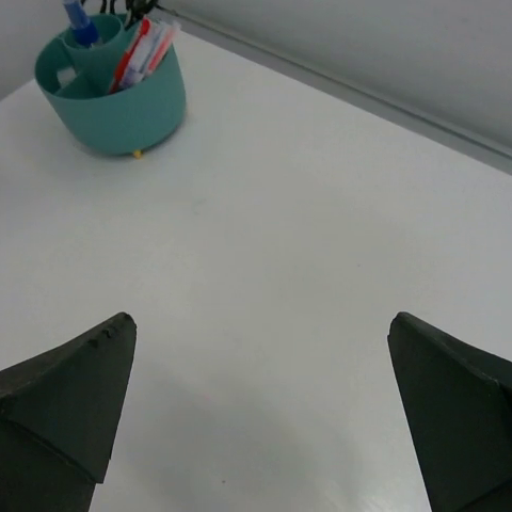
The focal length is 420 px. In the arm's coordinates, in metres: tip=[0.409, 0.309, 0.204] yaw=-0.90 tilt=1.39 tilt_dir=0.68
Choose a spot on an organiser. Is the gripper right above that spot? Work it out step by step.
Organiser: pixel (128, 122)
Where the gripper would land: (288, 428)
Offset right in the image ≈ -0.153 m
Offset up in the image ≈ 0.294 m
Image right, in the arm's axes = (cos(yaw), sin(yaw)) = (cos(-0.90), sin(-0.90)) = (0.622, -0.783)
Image up, in the arm's axes = (-sin(yaw), cos(yaw)) = (0.783, 0.622)
Move = offset right × image right + offset up × image up = -0.153 × (0.622, -0.783) + 0.294 × (0.783, 0.622) = (0.135, 0.303) m
Goal = tip + move = (0.409, 0.309) + (0.135, 0.303) = (0.544, 0.612) m
Distance to move = √(0.135² + 0.303²) = 0.332 m
Lined up (within 0.02 m)? 0.332 ≥ 0.02, so no
